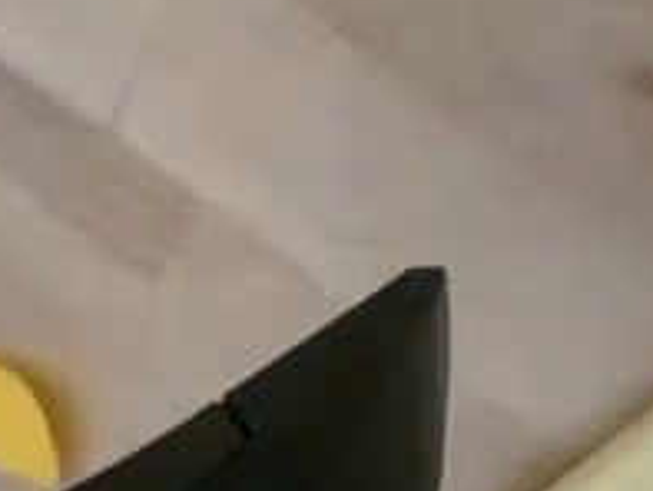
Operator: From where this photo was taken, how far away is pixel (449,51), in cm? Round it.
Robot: Approx. 18 centimeters
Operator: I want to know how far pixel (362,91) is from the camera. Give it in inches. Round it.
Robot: Approx. 8 inches
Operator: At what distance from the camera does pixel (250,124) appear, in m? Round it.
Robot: Approx. 0.21 meters
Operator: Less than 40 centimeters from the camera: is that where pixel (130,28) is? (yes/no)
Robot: Yes
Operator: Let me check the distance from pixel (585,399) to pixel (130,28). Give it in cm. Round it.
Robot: Approx. 11 centimeters
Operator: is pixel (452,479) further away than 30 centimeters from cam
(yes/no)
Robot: No
